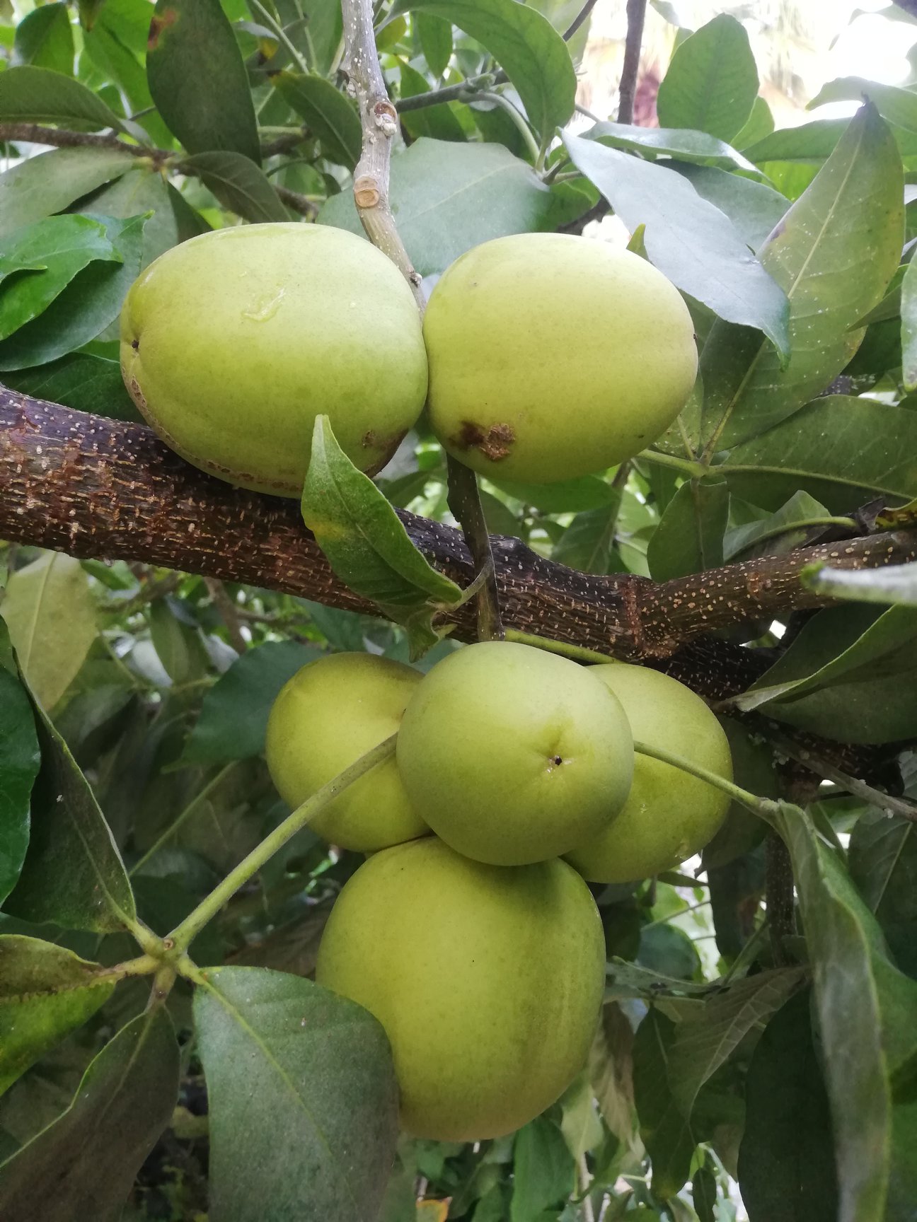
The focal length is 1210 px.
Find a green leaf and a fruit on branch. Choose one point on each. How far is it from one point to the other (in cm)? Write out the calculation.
Green leaf: pixel (811, 286), depth: about 39.9 cm
Fruit on branch: pixel (273, 351), depth: about 30.8 cm
Gap across the image: about 16.8 cm
Depth gap = 39.9 - 30.8 = 9.1 cm
Straight-line distance = sqrt(gap across the image^2 + depth gap^2) = sqrt(16.8^2 + 9.1^2) = 19.1 cm
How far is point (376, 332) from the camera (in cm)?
31.8
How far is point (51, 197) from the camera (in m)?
0.487
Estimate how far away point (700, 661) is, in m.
0.433
